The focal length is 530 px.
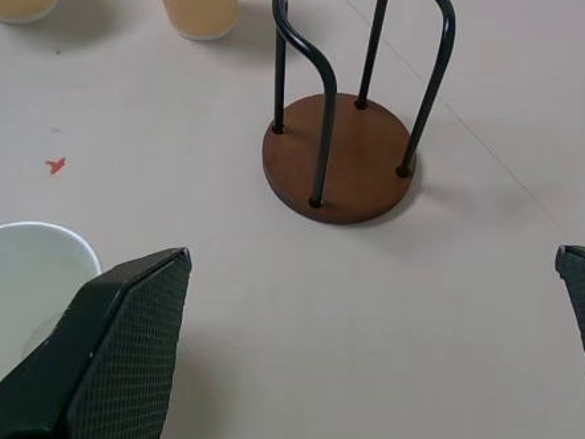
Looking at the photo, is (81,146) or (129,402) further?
(81,146)

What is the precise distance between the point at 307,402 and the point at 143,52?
28.3 cm

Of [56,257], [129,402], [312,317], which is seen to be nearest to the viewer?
[129,402]

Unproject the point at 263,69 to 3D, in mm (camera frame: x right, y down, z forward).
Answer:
(-21, -113, 401)

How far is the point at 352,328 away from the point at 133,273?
23.1 cm

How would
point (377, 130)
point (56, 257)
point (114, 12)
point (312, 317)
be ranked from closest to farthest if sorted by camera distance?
1. point (56, 257)
2. point (312, 317)
3. point (377, 130)
4. point (114, 12)

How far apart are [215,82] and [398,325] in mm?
220

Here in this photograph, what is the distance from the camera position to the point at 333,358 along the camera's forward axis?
29.0cm

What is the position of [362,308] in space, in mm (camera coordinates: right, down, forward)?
(41, 52, 306)

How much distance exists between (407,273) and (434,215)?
48 millimetres

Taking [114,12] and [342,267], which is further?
[114,12]

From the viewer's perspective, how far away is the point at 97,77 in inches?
15.33

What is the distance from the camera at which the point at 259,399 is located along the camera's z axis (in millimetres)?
277

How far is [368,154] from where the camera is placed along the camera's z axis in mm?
347

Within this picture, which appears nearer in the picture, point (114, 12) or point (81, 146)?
point (81, 146)

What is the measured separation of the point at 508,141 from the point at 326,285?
17.7 centimetres

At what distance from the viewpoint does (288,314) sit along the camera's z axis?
0.303 m

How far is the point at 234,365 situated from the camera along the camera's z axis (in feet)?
0.938

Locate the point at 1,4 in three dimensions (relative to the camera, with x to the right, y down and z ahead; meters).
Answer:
(-0.213, -0.158, 0.394)

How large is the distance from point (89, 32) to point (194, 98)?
10.7cm

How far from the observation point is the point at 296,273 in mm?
317

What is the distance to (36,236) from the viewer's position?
0.765 ft

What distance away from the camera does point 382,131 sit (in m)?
0.358
